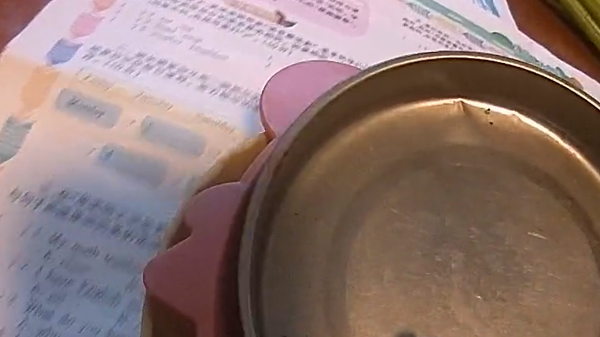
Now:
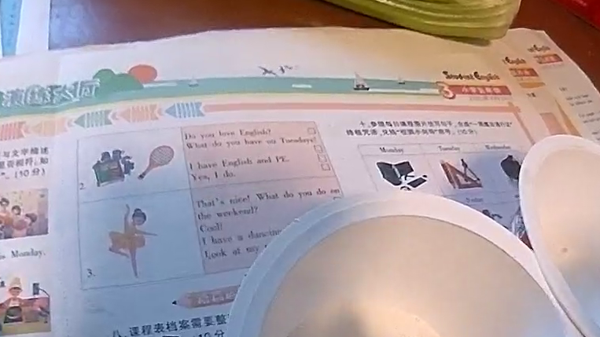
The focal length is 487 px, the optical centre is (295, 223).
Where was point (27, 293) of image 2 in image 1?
hidden
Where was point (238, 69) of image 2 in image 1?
out of view
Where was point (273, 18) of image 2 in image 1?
out of view
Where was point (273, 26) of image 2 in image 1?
out of view
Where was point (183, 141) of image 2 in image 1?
out of view
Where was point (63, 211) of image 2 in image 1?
hidden
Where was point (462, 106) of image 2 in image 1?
out of view
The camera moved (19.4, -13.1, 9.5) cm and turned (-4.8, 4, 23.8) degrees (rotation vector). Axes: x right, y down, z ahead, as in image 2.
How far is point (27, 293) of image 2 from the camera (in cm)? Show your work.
In image 1: hidden, so can't triangulate
Depth by eye ≈ 15.1 cm
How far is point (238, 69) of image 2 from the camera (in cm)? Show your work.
In image 1: out of view, so can't triangulate
Depth by eye ≈ 22.8 cm
